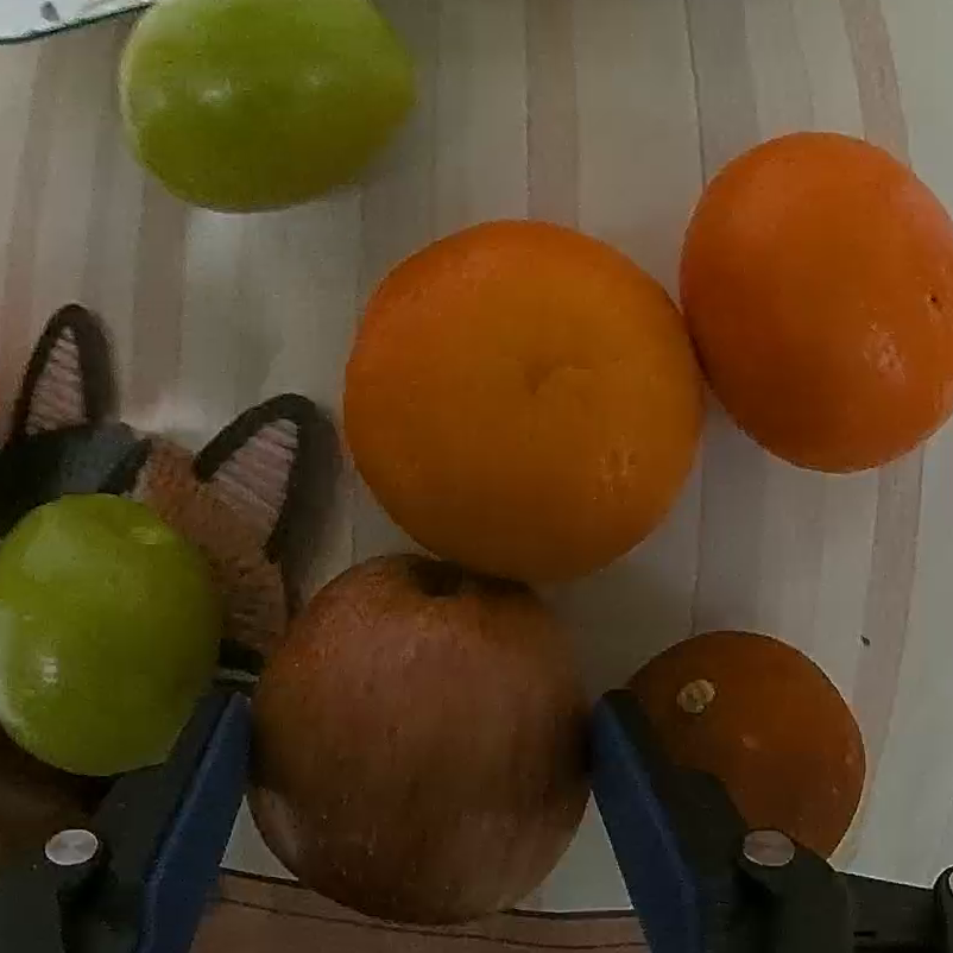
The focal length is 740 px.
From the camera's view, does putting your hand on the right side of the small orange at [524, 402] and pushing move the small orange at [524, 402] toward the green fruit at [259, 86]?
Yes.

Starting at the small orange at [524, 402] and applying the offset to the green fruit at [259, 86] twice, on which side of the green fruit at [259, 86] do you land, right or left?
Left.

